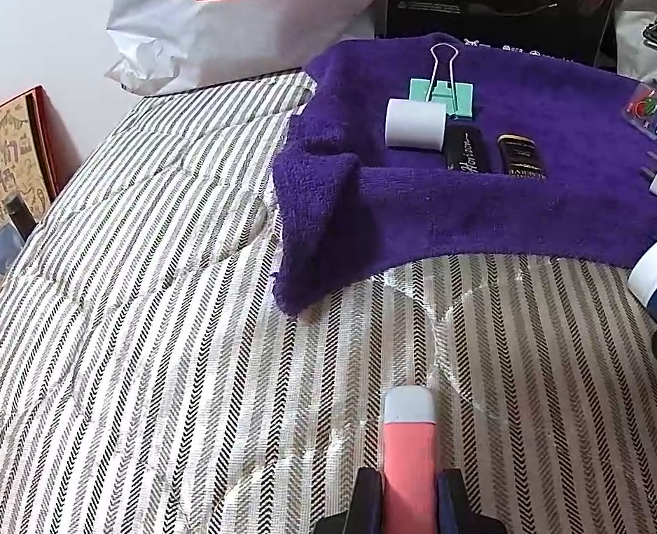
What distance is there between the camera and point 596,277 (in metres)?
0.166

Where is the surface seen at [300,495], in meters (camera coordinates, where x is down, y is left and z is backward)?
(0.066, 0.010, -0.114)

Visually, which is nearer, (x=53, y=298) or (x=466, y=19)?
(x=53, y=298)

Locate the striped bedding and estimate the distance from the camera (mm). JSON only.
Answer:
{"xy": [133, 377], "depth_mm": 150}

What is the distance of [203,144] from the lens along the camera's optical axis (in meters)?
0.275

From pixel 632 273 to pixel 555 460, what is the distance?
0.284 feet

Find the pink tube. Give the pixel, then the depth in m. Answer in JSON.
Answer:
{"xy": [410, 516], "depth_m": 0.095}

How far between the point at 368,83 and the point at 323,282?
0.186 metres

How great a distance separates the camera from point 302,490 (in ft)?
0.377

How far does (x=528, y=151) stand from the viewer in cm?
21.5

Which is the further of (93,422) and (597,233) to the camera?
(597,233)

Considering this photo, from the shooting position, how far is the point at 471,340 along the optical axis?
0.483 ft

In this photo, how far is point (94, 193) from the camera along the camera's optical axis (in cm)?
25.5

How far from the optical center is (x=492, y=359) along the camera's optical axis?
0.464ft

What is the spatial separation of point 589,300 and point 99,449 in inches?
7.99

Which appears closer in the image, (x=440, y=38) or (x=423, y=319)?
(x=423, y=319)

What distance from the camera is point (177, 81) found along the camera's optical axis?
1.123 feet

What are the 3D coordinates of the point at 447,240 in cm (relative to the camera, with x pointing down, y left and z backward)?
(-1.2, -4.8, -17.3)

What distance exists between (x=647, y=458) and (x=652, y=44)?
0.400 meters
